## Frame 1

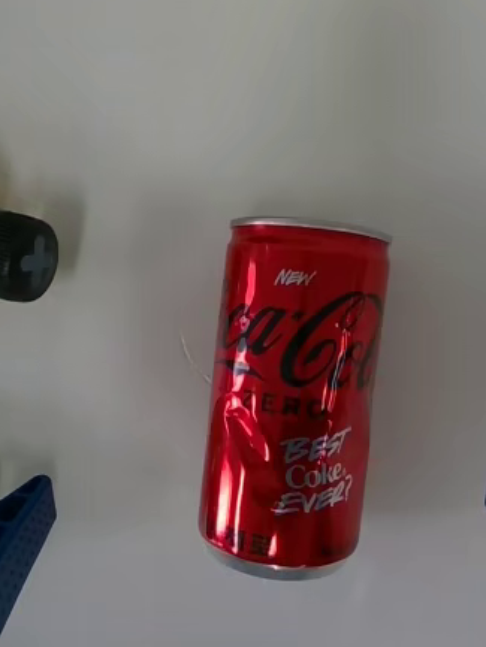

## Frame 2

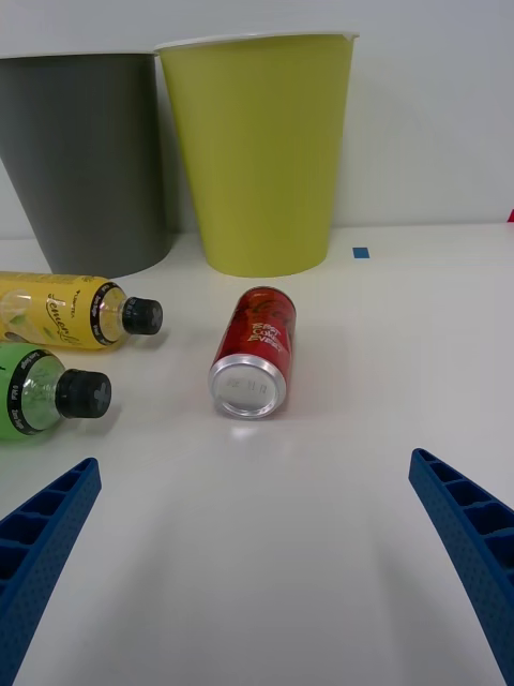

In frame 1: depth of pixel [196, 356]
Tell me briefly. The camera is 8.9 in from pixel [196, 356].
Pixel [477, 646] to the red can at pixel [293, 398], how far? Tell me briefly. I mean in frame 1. Just about 4.9 in.
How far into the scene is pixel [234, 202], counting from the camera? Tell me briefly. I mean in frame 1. The camera is 8.8 in from pixel [234, 202].
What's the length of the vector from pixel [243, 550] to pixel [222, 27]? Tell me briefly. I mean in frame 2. 21.8 in or so.
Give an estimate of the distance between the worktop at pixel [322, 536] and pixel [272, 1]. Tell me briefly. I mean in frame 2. It's about 21.8 in.
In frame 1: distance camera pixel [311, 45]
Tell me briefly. Roughly 8.4 in from the viewpoint.
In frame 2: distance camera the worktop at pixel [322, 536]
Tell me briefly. Maybe 8.5 in.
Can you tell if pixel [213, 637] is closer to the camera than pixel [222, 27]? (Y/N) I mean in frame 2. Y
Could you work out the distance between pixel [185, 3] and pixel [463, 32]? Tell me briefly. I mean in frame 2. approx 12.7 in
